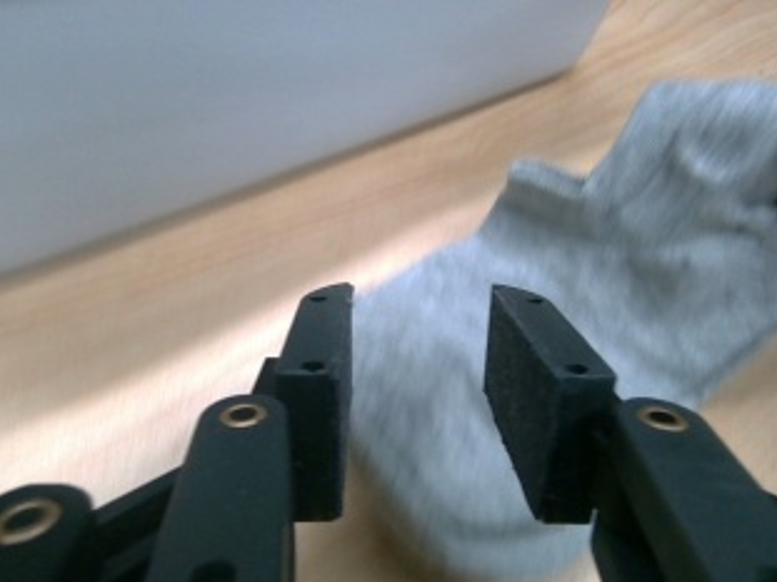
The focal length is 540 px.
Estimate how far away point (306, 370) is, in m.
0.075
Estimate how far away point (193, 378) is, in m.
0.139
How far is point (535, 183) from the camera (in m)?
0.159
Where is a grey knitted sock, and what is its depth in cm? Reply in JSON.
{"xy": [655, 246], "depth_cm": 14.8}
